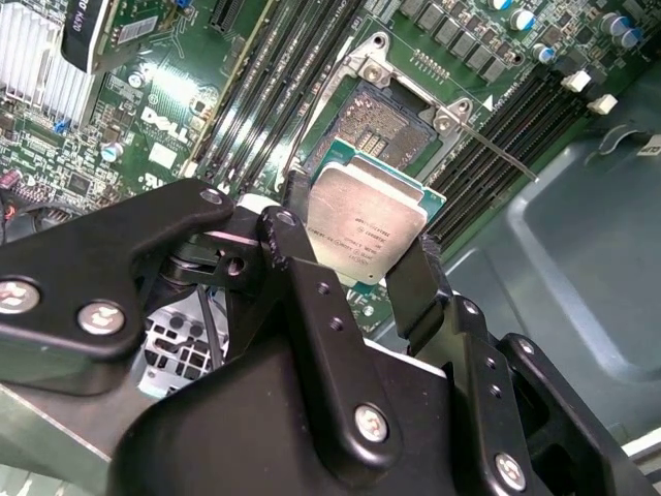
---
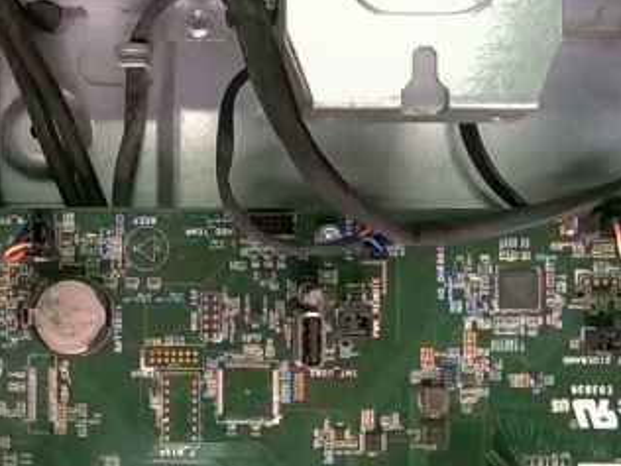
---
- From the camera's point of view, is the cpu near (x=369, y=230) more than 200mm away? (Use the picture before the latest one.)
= No
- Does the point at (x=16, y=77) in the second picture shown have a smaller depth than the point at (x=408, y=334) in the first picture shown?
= No
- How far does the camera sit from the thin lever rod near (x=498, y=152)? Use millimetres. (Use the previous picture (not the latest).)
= 225
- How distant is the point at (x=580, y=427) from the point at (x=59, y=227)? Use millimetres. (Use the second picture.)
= 153
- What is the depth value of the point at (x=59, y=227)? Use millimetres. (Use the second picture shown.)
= 211
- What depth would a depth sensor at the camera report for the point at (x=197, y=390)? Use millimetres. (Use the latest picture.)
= 211
